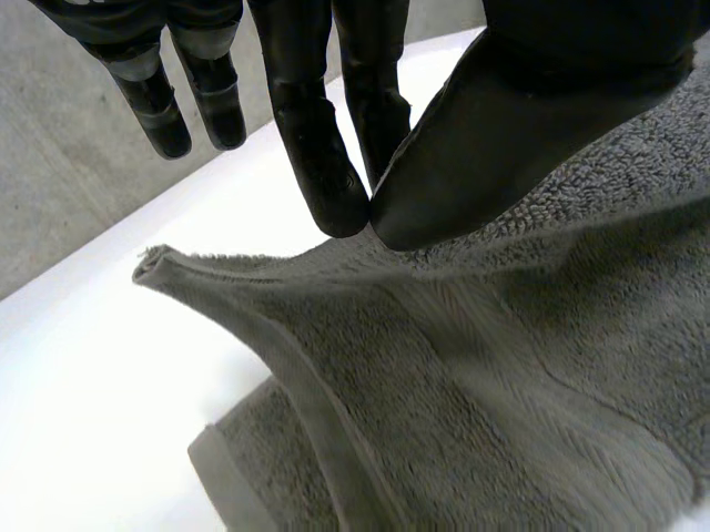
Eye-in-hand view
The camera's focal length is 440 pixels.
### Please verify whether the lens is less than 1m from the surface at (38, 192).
Yes

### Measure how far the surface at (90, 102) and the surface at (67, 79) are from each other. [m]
Around 0.037m

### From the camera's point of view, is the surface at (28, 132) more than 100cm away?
No

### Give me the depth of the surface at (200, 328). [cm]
Around 31.5cm

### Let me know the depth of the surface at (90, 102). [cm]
Around 61.0cm

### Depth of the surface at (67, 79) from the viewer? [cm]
Around 58.7cm

